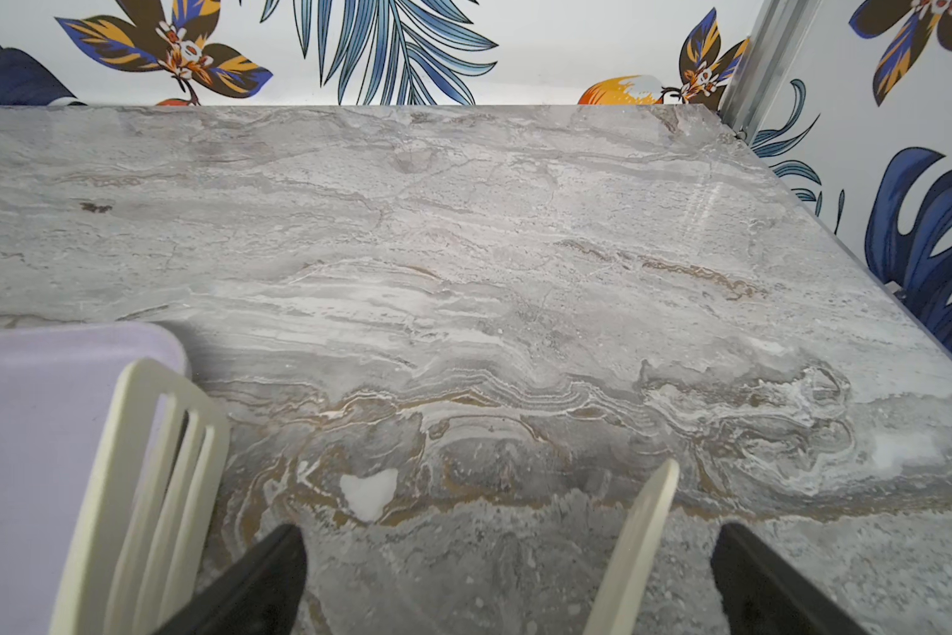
Which direction, left or right, aligns the end effector with the lilac tray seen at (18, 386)?
Answer:
The side of the gripper that the lilac tray is on is the left.
How far ahead along the tool axis is the lilac tray from the TCP (meters)?
Answer:
Looking down the gripper's axis, the fingertips are behind the lilac tray by 0.077 m.
